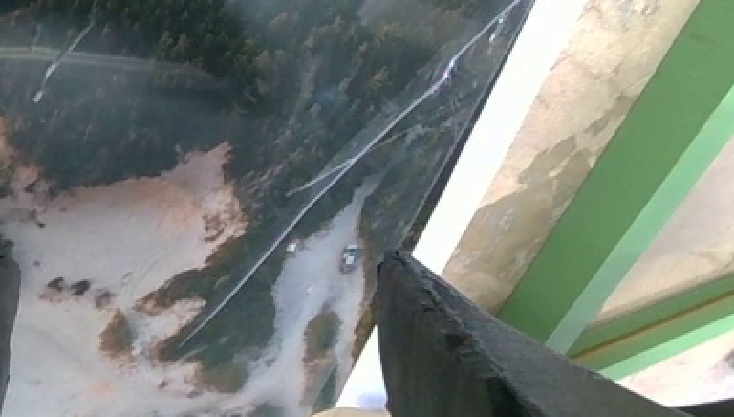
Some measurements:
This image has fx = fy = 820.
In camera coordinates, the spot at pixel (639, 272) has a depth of 359 millimetres.
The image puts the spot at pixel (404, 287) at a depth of 127 millimetres.
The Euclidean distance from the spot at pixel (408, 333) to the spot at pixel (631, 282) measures 260 millimetres.
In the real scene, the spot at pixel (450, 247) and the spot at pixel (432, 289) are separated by 115 millimetres, point to point.
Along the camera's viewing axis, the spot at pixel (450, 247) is 236 millimetres out.
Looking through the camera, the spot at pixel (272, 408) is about 246 millimetres away.
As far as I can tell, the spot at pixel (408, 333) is 125 millimetres from the camera.
